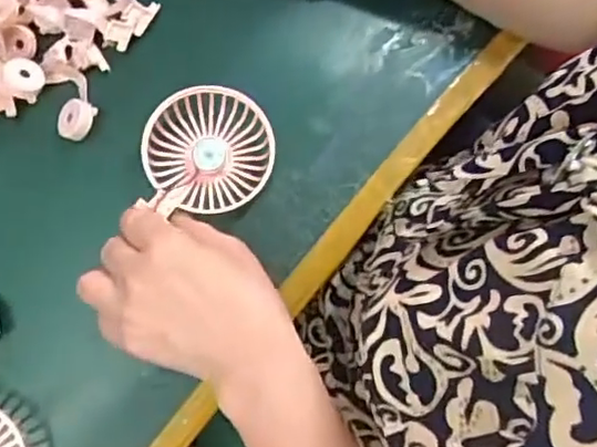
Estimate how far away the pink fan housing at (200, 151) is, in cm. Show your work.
Endpoints: (140, 150), (275, 150)
Real size ≈ 9.5 cm
Size in pixels = 275 − 140 = 135 px
Focal length ≈ 680 px
Distance = focal length × real size / size in pixels = 680 × 9.5 / 135 = 47.9 cm
